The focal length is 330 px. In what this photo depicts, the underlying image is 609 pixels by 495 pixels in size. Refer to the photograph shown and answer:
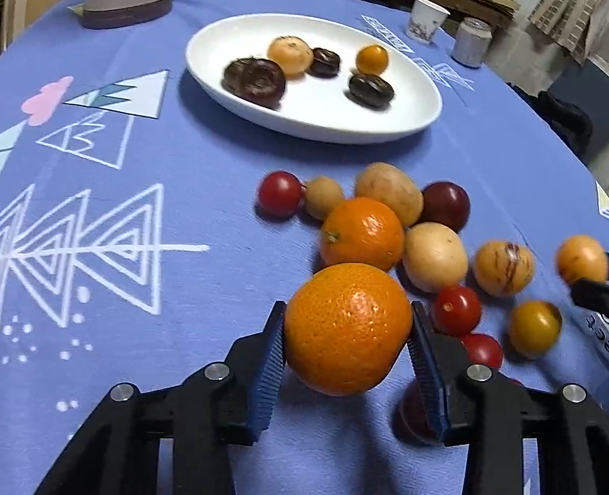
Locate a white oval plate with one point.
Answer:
[412, 124]

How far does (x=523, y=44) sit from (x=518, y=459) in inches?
78.00

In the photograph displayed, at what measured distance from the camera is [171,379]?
0.448ft

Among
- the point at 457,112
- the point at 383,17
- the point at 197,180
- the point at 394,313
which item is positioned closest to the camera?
the point at 394,313

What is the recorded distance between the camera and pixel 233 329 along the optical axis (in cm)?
15.8

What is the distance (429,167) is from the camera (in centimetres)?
27.2

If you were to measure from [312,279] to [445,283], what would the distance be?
3.99 inches

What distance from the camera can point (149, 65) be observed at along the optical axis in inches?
11.24

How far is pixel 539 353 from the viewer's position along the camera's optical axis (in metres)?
0.156

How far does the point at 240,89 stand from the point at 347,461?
25.6 cm

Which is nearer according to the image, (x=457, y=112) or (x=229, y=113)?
(x=229, y=113)

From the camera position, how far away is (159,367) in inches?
5.44

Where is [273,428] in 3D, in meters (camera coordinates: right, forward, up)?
(-0.016, 0.133, -0.081)

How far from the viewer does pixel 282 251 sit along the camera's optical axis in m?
0.191

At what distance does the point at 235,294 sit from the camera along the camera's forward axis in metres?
0.169

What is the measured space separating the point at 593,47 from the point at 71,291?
5.955ft

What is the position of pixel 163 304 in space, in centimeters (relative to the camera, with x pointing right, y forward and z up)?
(-7.3, 15.7, -3.0)

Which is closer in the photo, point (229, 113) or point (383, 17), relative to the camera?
point (229, 113)
